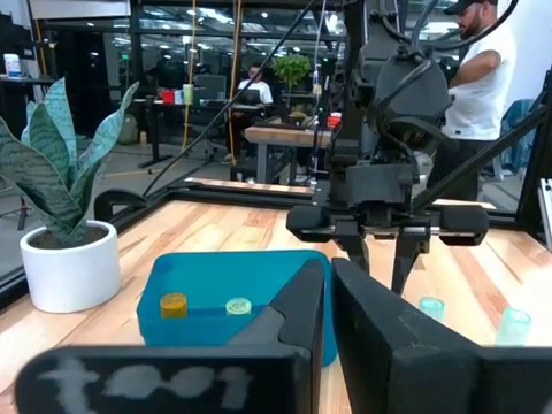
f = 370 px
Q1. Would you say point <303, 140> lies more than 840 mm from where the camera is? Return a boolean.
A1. True

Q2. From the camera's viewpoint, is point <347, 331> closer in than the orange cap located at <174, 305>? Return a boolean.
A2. True

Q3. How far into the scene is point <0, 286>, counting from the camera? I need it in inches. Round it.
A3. Around 17 in

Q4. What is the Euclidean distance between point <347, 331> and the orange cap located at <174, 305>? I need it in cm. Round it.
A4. Around 28 cm

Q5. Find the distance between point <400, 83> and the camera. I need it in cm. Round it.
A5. Around 31 cm

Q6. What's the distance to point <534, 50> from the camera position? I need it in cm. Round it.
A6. Around 321 cm

